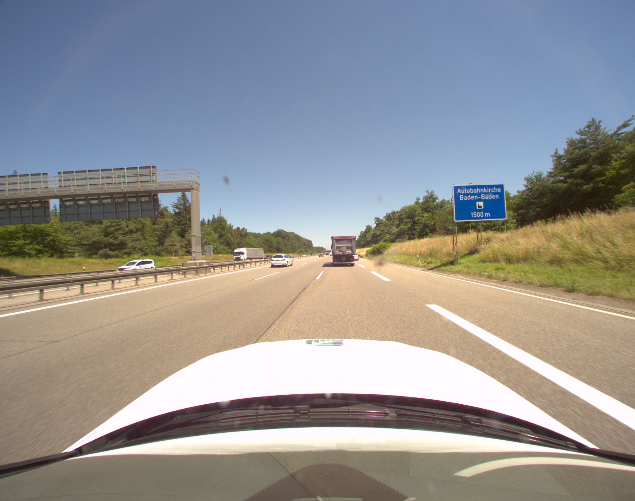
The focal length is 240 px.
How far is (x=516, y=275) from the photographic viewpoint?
35.9 feet

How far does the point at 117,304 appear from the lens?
306 inches

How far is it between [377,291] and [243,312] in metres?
5.18

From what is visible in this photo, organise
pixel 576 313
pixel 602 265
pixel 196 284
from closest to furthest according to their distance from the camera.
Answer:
pixel 576 313, pixel 602 265, pixel 196 284

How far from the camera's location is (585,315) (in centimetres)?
541

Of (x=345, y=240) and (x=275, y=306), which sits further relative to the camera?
(x=345, y=240)

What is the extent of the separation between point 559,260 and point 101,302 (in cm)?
1850

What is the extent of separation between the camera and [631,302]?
6.26 meters

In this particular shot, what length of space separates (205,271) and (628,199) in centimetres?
3211

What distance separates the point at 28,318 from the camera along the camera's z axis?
245 inches

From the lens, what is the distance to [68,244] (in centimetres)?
4547

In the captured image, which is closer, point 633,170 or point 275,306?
point 275,306

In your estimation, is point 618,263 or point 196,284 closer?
point 618,263

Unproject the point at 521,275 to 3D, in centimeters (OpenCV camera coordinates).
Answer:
(921, 121, 1096)

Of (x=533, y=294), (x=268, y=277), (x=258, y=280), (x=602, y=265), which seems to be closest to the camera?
(x=533, y=294)

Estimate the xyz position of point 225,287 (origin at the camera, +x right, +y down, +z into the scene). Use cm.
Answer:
(-457, 181, 1125)

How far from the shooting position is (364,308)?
20.9 feet

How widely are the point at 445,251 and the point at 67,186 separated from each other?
3519 centimetres

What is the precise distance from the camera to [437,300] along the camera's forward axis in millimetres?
7273

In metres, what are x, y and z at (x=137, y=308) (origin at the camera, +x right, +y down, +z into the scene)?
(-5.44, 1.74, 7.02)

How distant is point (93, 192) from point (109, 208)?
1676 mm

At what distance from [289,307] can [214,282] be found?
8.51 metres

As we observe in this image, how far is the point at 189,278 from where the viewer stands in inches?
622
